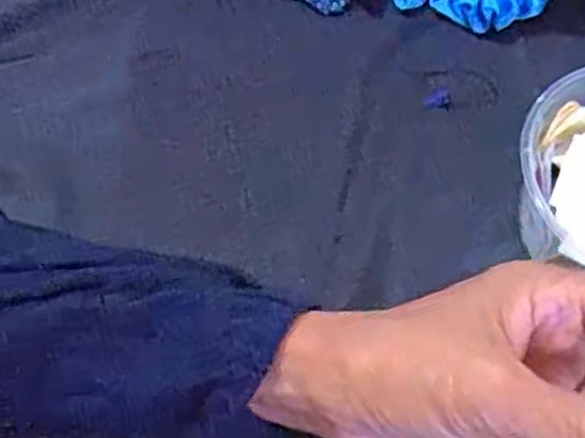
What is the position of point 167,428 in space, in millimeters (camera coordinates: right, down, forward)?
(-54, 90, 317)

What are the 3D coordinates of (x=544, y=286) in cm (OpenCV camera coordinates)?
(8.2, 2.2, 24.8)

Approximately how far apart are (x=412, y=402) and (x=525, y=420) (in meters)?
0.034

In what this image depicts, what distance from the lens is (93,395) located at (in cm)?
31.2

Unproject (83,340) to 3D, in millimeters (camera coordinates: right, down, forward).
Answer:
(-85, 50, 301)

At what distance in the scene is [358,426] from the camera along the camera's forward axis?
0.250 m

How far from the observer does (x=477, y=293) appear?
0.253 metres

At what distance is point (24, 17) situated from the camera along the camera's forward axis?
18.36 inches

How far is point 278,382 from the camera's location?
0.858ft

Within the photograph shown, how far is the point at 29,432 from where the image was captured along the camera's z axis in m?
0.314

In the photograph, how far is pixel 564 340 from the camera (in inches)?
9.84

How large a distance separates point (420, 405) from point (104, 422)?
149 mm

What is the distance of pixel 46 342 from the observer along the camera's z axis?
0.985 ft

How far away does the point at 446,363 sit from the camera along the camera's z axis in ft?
0.763
